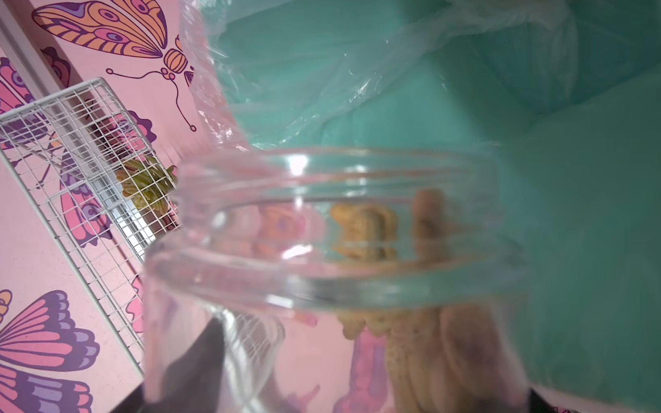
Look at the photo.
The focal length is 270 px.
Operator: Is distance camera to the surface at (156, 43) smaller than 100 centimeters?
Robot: yes
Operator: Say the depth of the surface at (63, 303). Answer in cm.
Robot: 35.1
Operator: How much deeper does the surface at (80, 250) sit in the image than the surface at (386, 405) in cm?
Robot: 29.3
